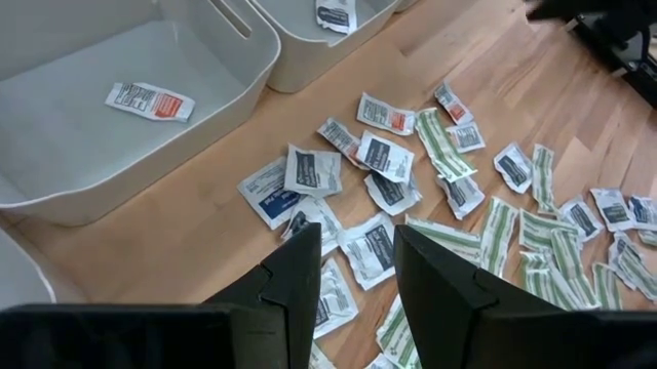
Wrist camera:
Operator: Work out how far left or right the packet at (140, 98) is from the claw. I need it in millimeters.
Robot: From here, 166 millimeters left.
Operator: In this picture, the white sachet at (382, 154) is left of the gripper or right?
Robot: I'm going with right.
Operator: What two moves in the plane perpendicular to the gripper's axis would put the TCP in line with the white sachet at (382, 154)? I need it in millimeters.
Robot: To line the gripper up with the white sachet at (382, 154) in its own frame, it should move 39 millimeters right and 25 millimeters down.
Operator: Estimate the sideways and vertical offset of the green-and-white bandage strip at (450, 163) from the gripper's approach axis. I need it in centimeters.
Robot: The alignment correction needed for the green-and-white bandage strip at (450, 163) in the end effector's frame is 11 centimeters right and 4 centimeters down.
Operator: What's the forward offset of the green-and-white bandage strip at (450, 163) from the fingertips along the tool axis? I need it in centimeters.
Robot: That'd be 24 centimeters.
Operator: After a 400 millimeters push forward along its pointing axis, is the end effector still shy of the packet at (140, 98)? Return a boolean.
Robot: false
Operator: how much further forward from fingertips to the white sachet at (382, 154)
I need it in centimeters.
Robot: About 22 centimeters along the axis.
